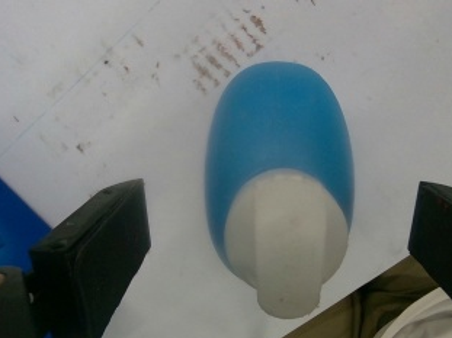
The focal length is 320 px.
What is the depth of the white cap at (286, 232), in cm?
7.9
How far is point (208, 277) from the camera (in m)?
0.292
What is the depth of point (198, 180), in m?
0.268
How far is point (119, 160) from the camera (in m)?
0.264
